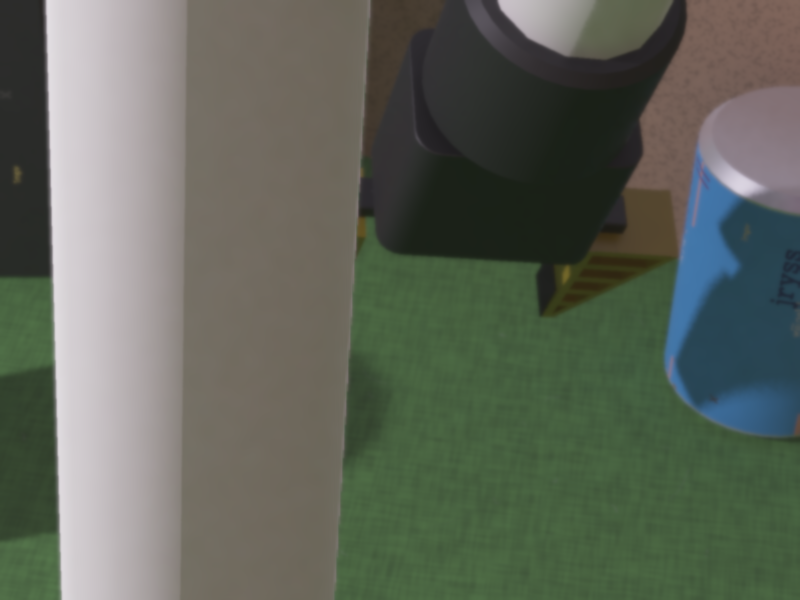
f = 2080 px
* **viewer distance to pixel x=4, y=2:** 29in
* **depth of pixel x=399, y=37:** 33in
* **distance from camera to pixel x=25, y=266:** 32in
* **measured depth of pixel x=522, y=169:** 23in
* **d(pixel x=399, y=37, pixel x=135, y=110):** 22in
